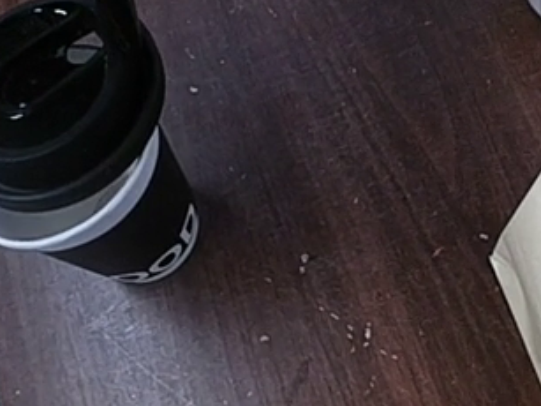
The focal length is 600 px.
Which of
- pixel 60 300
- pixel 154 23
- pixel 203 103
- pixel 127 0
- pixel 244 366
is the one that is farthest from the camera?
pixel 154 23

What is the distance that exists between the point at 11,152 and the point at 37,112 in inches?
0.67

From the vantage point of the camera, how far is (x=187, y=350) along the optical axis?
28.9 cm

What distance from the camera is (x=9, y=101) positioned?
19.6 cm

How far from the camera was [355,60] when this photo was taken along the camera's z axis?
0.33m

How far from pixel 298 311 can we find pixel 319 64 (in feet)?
0.46

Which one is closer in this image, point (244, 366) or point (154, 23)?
point (244, 366)

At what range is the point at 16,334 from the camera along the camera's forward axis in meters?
0.31

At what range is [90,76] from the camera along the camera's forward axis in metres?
0.20

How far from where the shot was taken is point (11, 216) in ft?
0.67

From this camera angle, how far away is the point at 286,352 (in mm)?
281

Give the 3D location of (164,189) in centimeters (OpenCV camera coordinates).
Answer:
(-4.3, -0.5, 24.3)

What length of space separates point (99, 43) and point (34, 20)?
28 mm

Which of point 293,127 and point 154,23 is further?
point 154,23

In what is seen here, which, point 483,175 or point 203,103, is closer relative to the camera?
point 483,175

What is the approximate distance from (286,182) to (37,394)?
0.17 meters

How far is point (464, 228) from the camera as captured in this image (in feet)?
0.94

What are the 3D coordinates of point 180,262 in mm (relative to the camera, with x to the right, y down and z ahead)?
(-46, 30, 300)

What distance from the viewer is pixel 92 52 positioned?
0.20 m

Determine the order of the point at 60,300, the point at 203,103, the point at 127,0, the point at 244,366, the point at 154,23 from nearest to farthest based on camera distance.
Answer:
1. the point at 127,0
2. the point at 244,366
3. the point at 60,300
4. the point at 203,103
5. the point at 154,23

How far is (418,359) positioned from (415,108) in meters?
0.13

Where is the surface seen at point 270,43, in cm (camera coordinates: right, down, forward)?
(0.0, -9.5, 34.7)

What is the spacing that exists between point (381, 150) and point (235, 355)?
12.9cm
